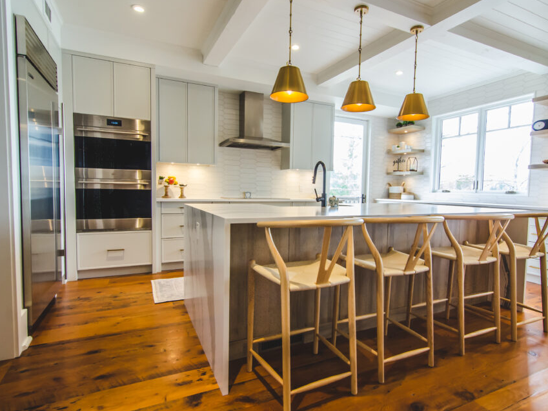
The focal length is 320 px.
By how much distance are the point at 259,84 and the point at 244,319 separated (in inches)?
134

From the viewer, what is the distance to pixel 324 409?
4.89 feet

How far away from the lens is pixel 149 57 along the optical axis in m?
3.80

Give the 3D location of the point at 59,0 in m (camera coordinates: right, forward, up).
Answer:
(-1.98, 3.07, 1.90)

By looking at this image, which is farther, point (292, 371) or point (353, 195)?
point (353, 195)

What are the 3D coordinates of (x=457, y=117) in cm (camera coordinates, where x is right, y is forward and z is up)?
(307, 518, 148)

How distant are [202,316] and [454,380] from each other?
4.89ft

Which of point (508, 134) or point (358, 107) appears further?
point (508, 134)

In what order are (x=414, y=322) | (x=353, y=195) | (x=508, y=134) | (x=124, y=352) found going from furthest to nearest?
(x=353, y=195)
(x=508, y=134)
(x=414, y=322)
(x=124, y=352)

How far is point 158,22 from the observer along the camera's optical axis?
11.1 feet

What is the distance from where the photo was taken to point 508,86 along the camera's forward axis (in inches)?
170

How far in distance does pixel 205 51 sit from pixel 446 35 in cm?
262

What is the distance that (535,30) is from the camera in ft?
10.4

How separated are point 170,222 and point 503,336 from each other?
3492mm

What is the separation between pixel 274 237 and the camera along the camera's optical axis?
1.93 metres

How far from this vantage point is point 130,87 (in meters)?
3.75

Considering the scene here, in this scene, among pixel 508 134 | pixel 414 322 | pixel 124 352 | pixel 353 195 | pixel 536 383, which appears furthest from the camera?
pixel 353 195

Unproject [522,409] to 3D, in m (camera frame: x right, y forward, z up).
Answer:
(1.18, 1.46, -0.97)

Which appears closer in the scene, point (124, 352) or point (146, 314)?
point (124, 352)

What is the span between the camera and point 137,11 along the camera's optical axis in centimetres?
318

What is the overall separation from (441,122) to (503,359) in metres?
4.54

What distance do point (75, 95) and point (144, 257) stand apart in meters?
1.92

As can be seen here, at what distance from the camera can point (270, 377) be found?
176 cm
